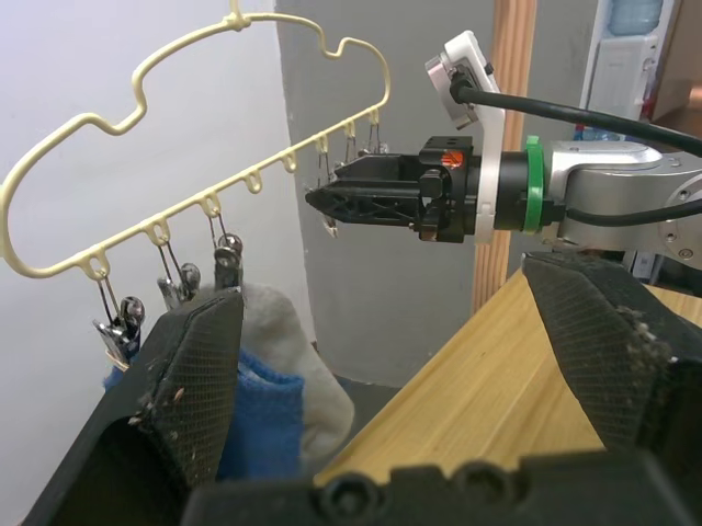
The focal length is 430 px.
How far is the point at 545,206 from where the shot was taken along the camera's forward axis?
0.233 meters

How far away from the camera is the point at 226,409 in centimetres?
8.7

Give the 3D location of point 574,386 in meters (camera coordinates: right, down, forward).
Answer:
(0.044, 0.025, 0.086)

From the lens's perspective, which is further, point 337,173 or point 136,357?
point 337,173

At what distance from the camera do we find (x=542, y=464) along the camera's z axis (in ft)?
0.180

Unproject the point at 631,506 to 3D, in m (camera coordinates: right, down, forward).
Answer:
(0.031, 0.027, 0.049)

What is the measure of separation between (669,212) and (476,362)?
30.0 cm

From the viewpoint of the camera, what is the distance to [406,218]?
0.248 m

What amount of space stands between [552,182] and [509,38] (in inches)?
12.37

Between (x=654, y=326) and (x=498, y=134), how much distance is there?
0.611ft

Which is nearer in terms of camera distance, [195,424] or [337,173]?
[195,424]

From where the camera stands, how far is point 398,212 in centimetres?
24.7

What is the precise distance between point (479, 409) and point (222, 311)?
1.228ft

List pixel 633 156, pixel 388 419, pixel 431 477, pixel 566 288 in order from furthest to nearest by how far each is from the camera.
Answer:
pixel 388 419, pixel 633 156, pixel 566 288, pixel 431 477

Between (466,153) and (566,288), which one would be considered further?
(466,153)

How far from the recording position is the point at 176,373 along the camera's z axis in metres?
0.068

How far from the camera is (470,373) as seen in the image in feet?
1.494

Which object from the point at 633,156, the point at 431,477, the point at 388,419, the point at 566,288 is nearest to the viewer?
the point at 431,477

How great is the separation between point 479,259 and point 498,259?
0.93 inches

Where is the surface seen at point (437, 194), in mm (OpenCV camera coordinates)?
(46, -37, 236)

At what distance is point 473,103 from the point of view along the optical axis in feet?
0.736

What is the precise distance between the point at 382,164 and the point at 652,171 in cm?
13.9

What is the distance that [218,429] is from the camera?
0.082 meters
